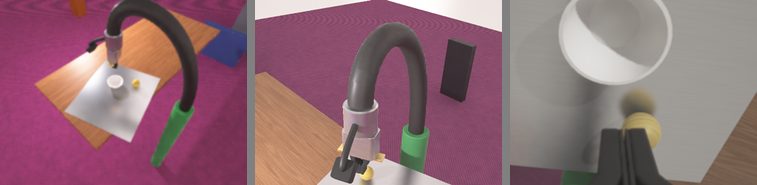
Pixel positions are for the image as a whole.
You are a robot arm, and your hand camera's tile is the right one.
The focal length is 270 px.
Can you tell me whether the ball seen at 646,123 or the bowl seen at 615,32 is closer to the camera?
That's the bowl.
Can you tell me whether pixel 704,101 or pixel 661,54 is closer to the camera?
That's pixel 661,54.
Can you tell me whether pixel 678,88 or pixel 582,12 is closer to the camera?
That's pixel 582,12.
Can you tell me whether pixel 568,0 or pixel 691,67 is closer to the camera?
That's pixel 568,0.
How far away from the viewer does pixel 655,42 sit, in millimeters?
Roughly 215 mm.
How far would I have to move to get from the bowl seen at 615,32 to the ball seen at 646,123 in a straight line, in millimeters?
I get 90 mm.
